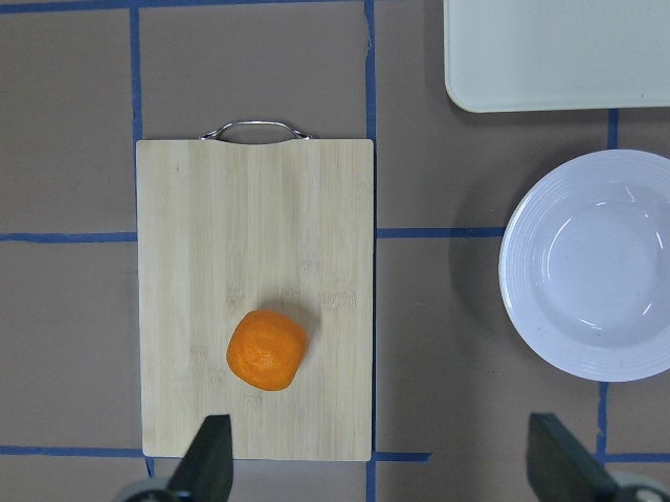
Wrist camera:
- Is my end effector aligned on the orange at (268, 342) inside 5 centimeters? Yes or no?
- No
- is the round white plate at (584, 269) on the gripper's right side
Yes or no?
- Yes
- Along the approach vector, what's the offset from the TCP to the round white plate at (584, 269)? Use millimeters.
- Roughly 334 millimeters.
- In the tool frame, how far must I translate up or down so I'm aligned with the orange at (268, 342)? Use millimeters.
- Shift 54 millimeters down.
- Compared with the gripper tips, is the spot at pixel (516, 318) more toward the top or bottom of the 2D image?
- The spot at pixel (516, 318) is closer to the top edge than the gripper tips.
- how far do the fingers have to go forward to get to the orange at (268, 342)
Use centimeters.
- Looks like 27.0 centimeters.
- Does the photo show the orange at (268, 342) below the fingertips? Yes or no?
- No.
